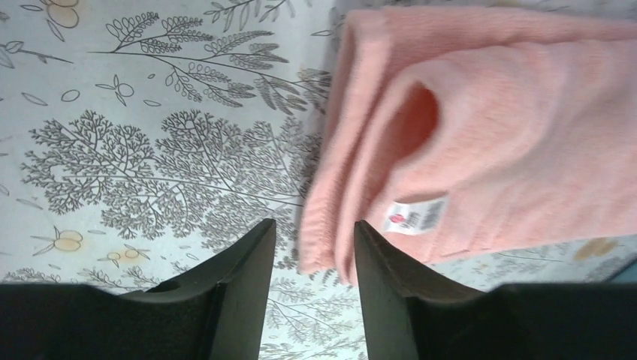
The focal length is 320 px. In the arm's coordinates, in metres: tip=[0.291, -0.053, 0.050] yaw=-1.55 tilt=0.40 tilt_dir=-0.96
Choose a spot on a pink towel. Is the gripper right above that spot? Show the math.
Pink towel: pixel (483, 108)
Where the gripper would land: (288, 170)
Error right in the image ~ 0.088 m
Error up in the image ~ 0.041 m
Image right, in the arm's axes = (cos(yaw), sin(yaw)) = (cos(-1.55), sin(-1.55)) = (0.021, -1.000)
Image up, in the arm's axes = (-sin(yaw), cos(yaw)) = (1.000, 0.021)
Move = error right * image right + error up * image up = 0.088 * (0.021, -1.000) + 0.041 * (1.000, 0.021) = (0.043, -0.087) m
Goal = tip + move = (0.291, -0.053) + (0.043, -0.087) = (0.334, -0.140) m
Distance to move = sqrt(0.043**2 + (-0.087)**2) = 0.097 m
Lined up (within 0.02 m)? 0.097 >= 0.02, so no
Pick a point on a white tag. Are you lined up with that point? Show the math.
White tag: pixel (412, 219)
Where the gripper would land: (288, 170)
Error right in the image ~ 0.072 m
Error up in the image ~ -0.039 m
Image right, in the arm's axes = (cos(yaw), sin(yaw)) = (cos(-1.55), sin(-1.55)) = (0.021, -1.000)
Image up, in the arm's axes = (-sin(yaw), cos(yaw)) = (1.000, 0.021)
Move = error right * image right + error up * image up = 0.072 * (0.021, -1.000) + (-0.039) * (1.000, 0.021) = (-0.037, -0.073) m
Goal = tip + move = (0.291, -0.053) + (-0.037, -0.073) = (0.254, -0.126) m
Distance to move = sqrt((-0.037)**2 + (-0.073)**2) = 0.082 m
Lined up (within 0.02 m)? 0.082 >= 0.02, so no
